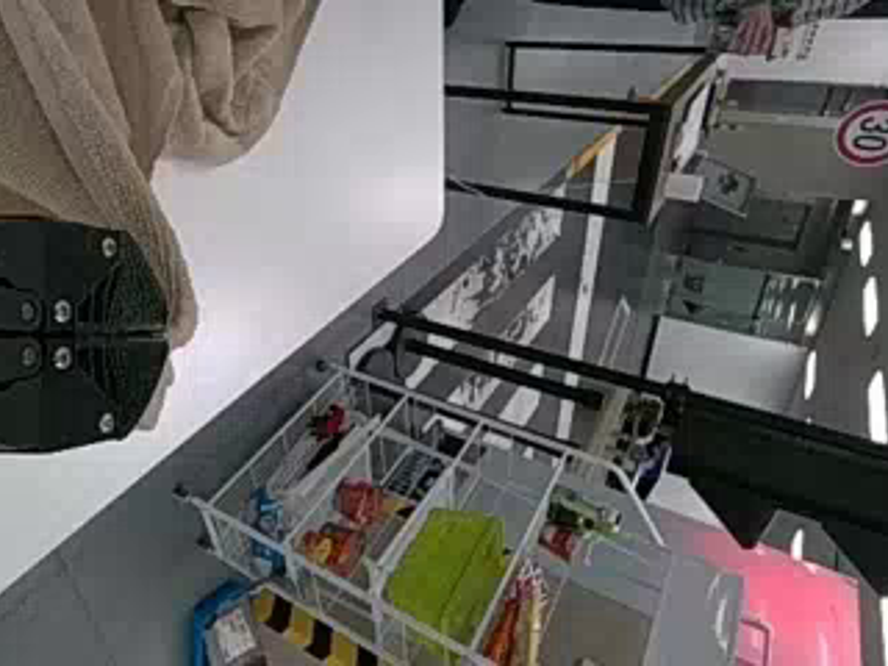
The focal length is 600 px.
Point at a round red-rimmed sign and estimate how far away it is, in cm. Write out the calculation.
Pixel: (875, 134)
Edges: (876, 101), (876, 165)
Size in the image = 165 − 101 = 64 px
Physical size ≈ 48.1 cm
Depth = focal length × physical size / size in the image = 600 × 48.1 / 64 = 450.9 cm
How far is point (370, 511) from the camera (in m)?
1.751
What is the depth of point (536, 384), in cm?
250.6
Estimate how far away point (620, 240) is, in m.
6.456
